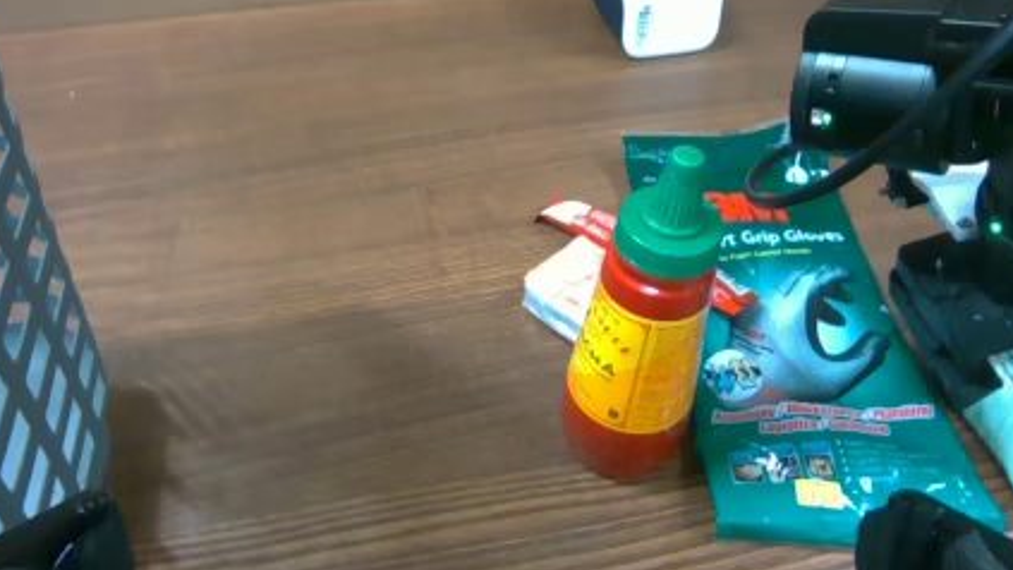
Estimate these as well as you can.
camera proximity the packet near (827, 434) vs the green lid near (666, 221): The green lid.
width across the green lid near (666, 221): 3.6 cm.
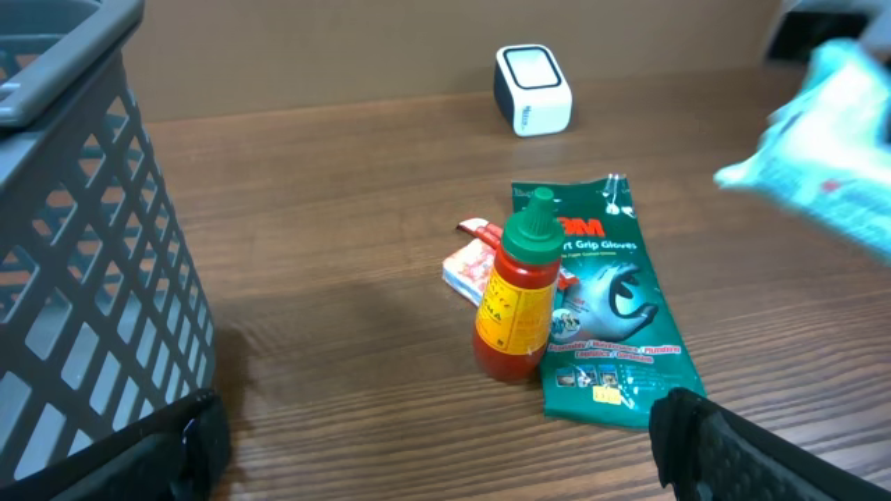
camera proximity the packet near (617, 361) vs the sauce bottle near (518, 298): The sauce bottle.
